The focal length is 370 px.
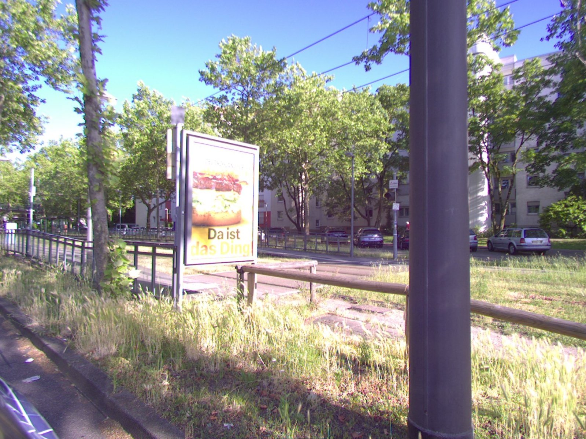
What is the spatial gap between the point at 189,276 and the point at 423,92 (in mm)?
9355

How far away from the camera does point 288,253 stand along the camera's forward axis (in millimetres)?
17765

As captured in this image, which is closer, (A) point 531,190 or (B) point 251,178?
(B) point 251,178

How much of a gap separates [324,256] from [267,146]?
12604 mm

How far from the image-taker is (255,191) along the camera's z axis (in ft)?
20.5

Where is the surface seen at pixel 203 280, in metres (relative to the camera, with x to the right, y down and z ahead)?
(-2.31, 1.53, 9.53)

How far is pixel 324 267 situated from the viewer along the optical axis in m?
13.1

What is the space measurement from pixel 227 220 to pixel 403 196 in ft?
140

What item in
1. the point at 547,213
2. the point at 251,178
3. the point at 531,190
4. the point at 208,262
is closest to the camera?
the point at 208,262

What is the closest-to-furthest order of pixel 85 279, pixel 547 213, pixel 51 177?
pixel 85 279 < pixel 547 213 < pixel 51 177

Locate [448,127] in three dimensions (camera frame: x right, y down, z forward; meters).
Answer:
(0.83, -0.47, 1.91)

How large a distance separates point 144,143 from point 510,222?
36.6 metres

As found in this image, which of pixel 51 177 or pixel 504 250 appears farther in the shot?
pixel 51 177

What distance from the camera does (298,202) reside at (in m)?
45.5

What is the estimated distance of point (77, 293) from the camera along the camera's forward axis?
7.37 meters

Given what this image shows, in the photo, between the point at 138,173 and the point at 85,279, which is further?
the point at 138,173

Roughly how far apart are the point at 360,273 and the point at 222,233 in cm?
612

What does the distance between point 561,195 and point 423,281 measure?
3617 cm

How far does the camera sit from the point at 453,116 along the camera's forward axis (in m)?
1.89

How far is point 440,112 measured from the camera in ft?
6.25

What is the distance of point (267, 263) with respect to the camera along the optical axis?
17.2ft

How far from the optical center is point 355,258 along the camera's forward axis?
1611 centimetres

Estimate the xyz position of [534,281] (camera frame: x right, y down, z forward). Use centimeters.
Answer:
(598, 150, 885)
